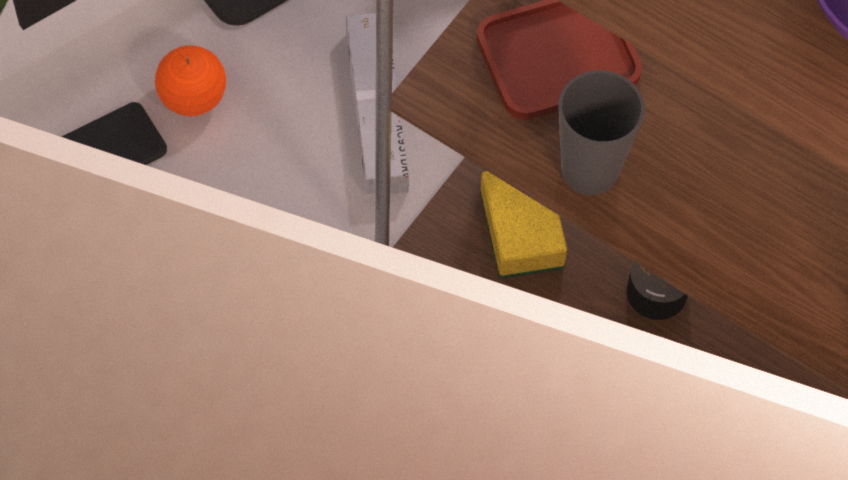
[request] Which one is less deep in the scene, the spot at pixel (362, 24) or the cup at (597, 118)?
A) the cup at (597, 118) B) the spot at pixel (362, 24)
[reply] A)
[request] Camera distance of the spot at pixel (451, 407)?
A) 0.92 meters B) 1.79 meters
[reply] B)
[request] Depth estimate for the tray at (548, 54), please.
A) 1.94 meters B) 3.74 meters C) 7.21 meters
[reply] A)
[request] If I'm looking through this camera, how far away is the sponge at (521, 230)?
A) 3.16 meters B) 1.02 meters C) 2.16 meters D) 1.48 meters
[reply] C)
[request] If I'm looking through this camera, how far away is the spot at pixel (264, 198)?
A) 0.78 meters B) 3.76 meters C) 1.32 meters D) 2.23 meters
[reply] D)
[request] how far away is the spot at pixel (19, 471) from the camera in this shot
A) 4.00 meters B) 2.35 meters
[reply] B)
